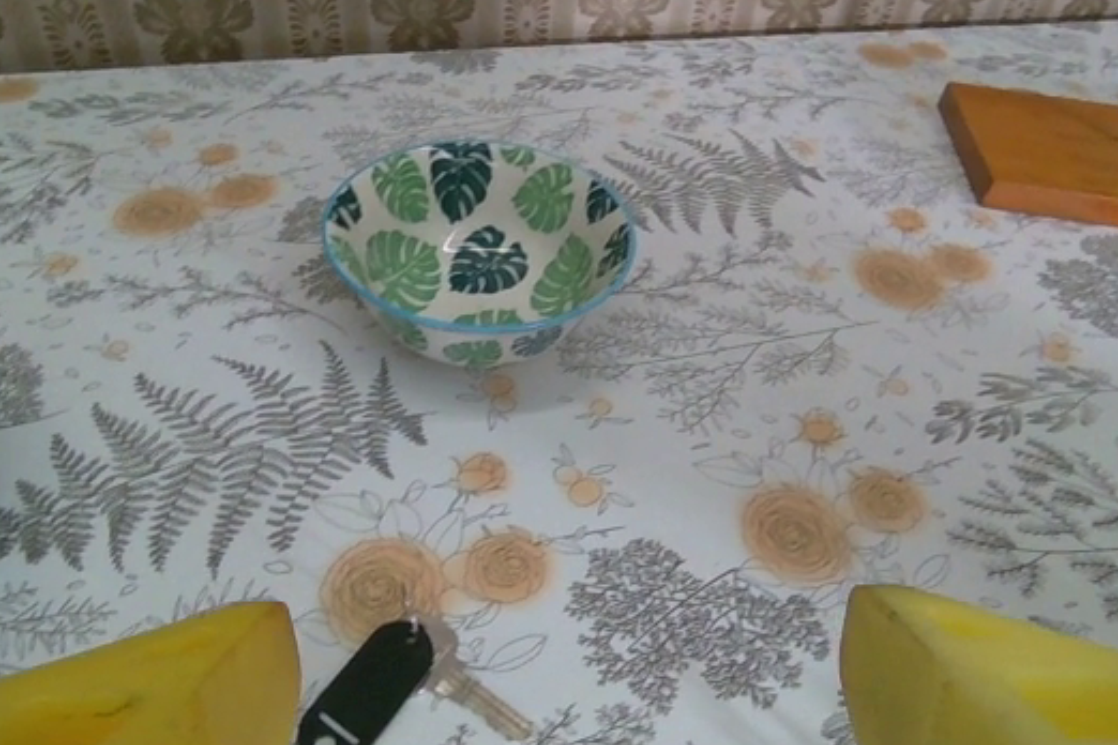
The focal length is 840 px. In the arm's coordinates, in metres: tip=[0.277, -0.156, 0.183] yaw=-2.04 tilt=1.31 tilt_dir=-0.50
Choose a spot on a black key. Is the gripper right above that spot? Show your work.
Black key: pixel (371, 692)
Where the gripper would land: below the image
Error right in the image ~ -0.042 m
Error up in the image ~ 0.066 m
Image right, in the arm's axes = (cos(yaw), sin(yaw)) = (cos(-2.04), sin(-2.04)) = (-0.452, -0.892)
Image up, in the arm's axes = (-sin(yaw), cos(yaw)) = (0.892, -0.452)
Move = error right * image right + error up * image up = -0.042 * (-0.452, -0.892) + 0.066 * (0.892, -0.452) = (0.078, 0.008) m
Goal = tip + move = (0.277, -0.156) + (0.078, 0.008) = (0.355, -0.148) m
Length of the move = sqrt(0.078**2 + 0.008**2) = 0.078 m
Lined up (within 0.02 m)? 0.078 >= 0.02, so no
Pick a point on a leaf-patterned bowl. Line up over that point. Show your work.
Leaf-patterned bowl: pixel (485, 240)
Where the gripper would land: below the image
Error right in the image ~ -0.022 m
Error up in the image ~ 0.268 m
Image right, in the arm's axes = (cos(yaw), sin(yaw)) = (cos(-2.04), sin(-2.04)) = (-0.452, -0.892)
Image up, in the arm's axes = (-sin(yaw), cos(yaw)) = (0.892, -0.452)
Move = error right * image right + error up * image up = -0.022 * (-0.452, -0.892) + 0.268 * (0.892, -0.452) = (0.249, -0.102) m
Goal = tip + move = (0.277, -0.156) + (0.249, -0.102) = (0.526, -0.258) m
Length of the move = sqrt(0.249**2 + (-0.102)**2) = 0.269 m
Lined up before moving (within 0.02 m)? 0.269 >= 0.02, so no
